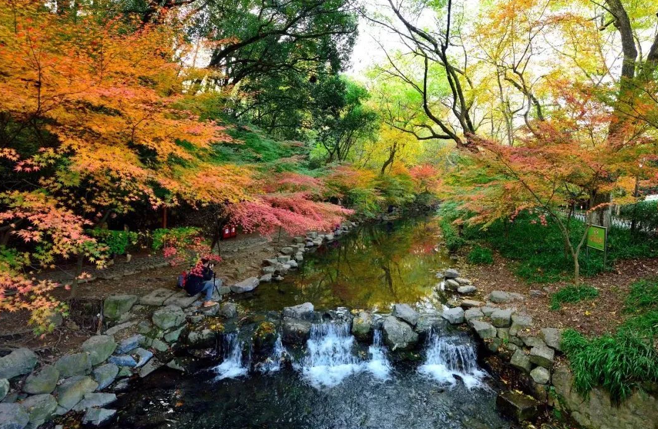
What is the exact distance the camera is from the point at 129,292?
21.7 feet

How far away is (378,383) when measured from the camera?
5.11 meters

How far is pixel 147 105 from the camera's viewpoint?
4.61 meters

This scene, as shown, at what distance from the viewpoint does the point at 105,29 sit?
15.9 ft

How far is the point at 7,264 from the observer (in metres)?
4.15

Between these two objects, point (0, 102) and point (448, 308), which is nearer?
point (0, 102)

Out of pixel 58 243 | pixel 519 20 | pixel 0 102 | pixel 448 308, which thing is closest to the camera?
pixel 0 102

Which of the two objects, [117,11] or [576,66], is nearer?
[117,11]

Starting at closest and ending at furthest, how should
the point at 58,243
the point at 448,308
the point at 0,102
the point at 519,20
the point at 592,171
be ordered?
1. the point at 0,102
2. the point at 58,243
3. the point at 592,171
4. the point at 448,308
5. the point at 519,20

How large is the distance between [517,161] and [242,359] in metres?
6.74

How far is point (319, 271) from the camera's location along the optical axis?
10320mm

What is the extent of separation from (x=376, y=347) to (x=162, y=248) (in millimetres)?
6853

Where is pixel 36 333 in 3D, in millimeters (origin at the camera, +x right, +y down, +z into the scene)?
(-4527, 1845, 4629)

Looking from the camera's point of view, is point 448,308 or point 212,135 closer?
point 212,135

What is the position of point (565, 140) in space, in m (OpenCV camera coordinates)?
(4.70, -1.47, 5.86)

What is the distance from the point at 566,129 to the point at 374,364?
243 inches

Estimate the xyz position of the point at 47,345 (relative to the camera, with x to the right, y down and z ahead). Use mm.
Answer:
(-4498, 2095, 4781)

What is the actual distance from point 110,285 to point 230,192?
148 inches

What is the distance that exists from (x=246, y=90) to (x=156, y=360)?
1046 centimetres

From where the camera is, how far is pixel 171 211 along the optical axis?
34.9 feet

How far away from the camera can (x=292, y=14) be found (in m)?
9.82

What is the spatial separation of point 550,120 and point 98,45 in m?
9.21

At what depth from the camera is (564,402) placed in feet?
14.0
